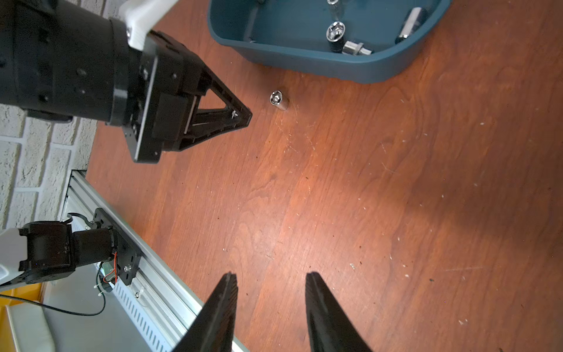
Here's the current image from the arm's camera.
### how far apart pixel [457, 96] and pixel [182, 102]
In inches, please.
8.9 inches

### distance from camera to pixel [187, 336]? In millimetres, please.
61 millimetres

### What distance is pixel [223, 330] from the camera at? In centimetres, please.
7.4 centimetres

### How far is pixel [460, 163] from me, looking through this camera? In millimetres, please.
167 millimetres

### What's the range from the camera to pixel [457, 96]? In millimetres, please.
171 millimetres

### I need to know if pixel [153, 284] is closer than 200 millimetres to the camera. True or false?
false

